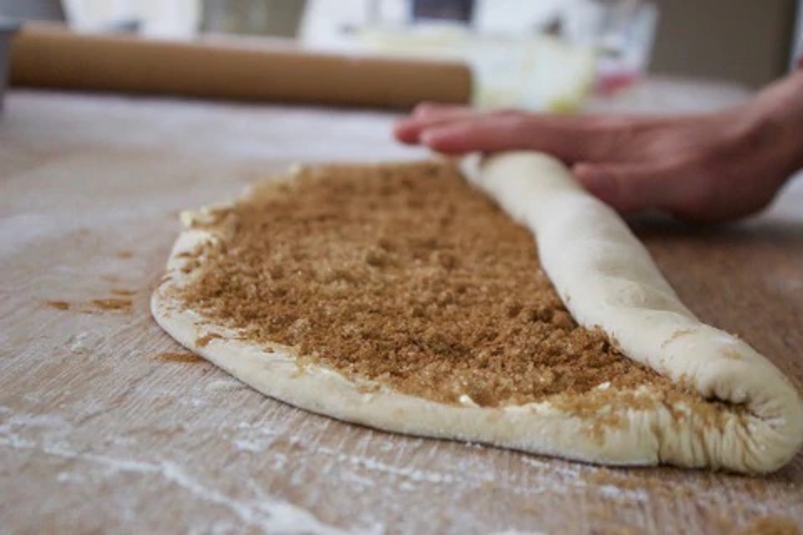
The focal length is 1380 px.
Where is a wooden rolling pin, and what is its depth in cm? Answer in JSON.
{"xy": [228, 69], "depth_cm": 114.8}
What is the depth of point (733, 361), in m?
0.492
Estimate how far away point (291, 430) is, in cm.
50.5
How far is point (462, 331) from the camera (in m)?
0.547
